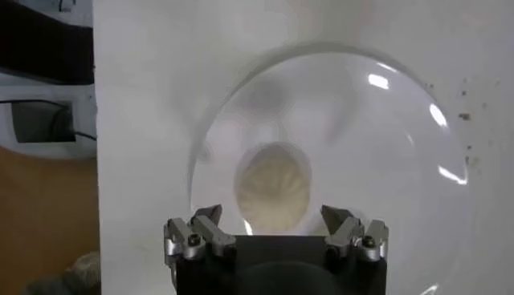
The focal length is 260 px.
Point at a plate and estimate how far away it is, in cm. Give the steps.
Pixel: (332, 104)
Opposite edges: (217, 114), (470, 209)
Size in the image = √((470 − 217)² + (209 − 114)²) = 270 px
Physical size ≈ 30.4 cm
Depth = focal length × physical size ÷ size in the image = 260 × 30.4 ÷ 270 = 29.3 cm
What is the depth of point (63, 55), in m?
0.710
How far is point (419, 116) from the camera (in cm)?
29.5
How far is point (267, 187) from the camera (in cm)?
30.1
